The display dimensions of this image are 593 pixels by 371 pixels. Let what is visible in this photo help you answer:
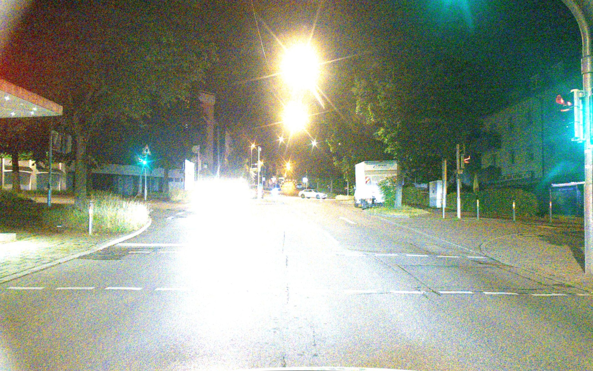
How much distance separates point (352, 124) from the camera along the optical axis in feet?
141

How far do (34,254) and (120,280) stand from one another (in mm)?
3302

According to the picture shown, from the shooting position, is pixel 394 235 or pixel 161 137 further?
pixel 161 137

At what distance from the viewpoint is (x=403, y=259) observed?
35.4ft

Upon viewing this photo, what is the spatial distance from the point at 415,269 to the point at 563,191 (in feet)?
97.2

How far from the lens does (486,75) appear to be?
26.8 m

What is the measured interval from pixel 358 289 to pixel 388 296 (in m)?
0.55

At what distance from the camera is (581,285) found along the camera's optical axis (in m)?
7.99

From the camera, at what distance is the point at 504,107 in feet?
139

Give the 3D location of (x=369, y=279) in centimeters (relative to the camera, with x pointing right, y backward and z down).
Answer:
(113, -825, 153)

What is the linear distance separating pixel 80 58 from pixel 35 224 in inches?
227

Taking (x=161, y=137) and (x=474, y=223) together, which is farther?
(x=161, y=137)

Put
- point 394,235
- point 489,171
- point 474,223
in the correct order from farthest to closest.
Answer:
point 489,171 > point 474,223 > point 394,235

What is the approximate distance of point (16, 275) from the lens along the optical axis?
26.8 feet

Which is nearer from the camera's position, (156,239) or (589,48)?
(589,48)

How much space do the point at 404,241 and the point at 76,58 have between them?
11084mm

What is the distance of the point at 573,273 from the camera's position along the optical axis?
894cm

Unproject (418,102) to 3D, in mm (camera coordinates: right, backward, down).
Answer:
(6010, -25466, -3882)

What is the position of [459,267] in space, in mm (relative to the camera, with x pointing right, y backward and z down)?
(3078, -9685, 1571)

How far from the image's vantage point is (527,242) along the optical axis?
13239 mm

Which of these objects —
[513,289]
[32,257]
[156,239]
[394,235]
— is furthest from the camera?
[394,235]

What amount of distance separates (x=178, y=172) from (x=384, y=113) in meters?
41.7

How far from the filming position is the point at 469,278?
854cm
